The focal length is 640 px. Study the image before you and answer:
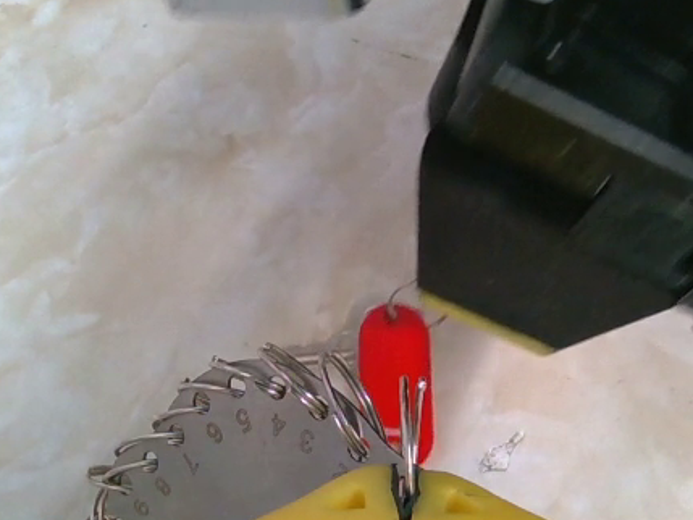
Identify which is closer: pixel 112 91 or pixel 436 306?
pixel 436 306

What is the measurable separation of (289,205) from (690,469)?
156 millimetres

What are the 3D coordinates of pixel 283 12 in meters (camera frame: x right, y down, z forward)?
(-0.011, -0.042, 0.110)

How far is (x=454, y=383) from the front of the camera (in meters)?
0.193

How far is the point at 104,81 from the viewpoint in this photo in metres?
0.282

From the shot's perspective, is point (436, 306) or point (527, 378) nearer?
point (436, 306)

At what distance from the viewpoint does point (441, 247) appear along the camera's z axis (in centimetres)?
12.6

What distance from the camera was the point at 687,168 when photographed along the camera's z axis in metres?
0.075

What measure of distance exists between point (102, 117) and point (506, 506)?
0.245 meters

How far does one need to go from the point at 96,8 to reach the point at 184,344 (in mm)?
183

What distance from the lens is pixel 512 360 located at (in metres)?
0.194

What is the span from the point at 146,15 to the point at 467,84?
260mm

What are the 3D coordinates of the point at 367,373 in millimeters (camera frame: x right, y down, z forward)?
(6, 32, 178)

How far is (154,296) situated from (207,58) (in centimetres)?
11.3

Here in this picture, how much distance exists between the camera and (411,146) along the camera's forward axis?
0.788 ft

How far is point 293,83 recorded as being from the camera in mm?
265

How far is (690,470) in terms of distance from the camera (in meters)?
0.169

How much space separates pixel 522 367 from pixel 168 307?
12.0cm

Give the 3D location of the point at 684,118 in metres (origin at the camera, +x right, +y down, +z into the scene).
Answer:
(0.045, -0.019, 0.082)

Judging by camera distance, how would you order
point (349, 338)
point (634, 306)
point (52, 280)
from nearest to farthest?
point (634, 306) < point (349, 338) < point (52, 280)

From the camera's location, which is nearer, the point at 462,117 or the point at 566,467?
the point at 462,117

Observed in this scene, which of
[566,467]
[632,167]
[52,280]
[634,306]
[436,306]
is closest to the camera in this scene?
[632,167]

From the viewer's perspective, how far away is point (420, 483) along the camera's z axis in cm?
8.5
